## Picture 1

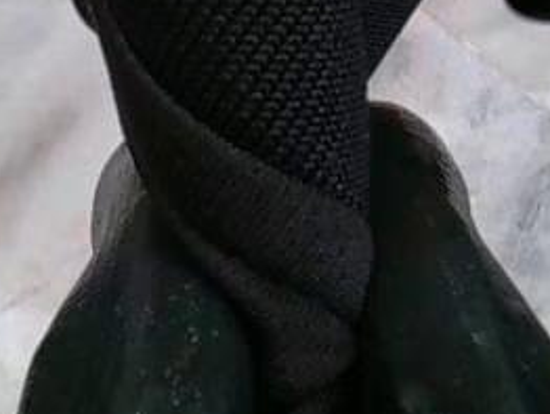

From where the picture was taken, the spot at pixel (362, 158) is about 0.064 metres away.
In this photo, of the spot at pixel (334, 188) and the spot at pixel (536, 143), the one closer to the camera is the spot at pixel (334, 188).
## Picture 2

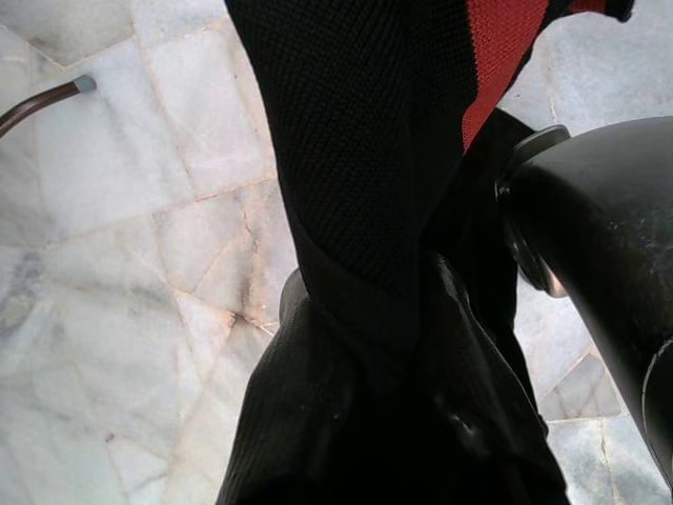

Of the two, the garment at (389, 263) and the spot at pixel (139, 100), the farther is the spot at pixel (139, 100).
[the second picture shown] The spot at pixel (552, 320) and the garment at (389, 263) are 0.647 metres apart.
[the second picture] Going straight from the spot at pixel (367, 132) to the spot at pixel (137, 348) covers 0.928 metres.
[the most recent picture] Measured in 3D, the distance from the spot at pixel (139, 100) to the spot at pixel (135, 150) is 0.086 metres.
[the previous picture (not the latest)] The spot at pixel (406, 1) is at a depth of 0.086 metres.
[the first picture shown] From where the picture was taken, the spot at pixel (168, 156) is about 0.061 metres away.
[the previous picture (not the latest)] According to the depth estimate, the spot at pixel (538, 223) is 0.921 metres from the camera.
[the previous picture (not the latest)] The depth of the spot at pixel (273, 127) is 0.060 metres.
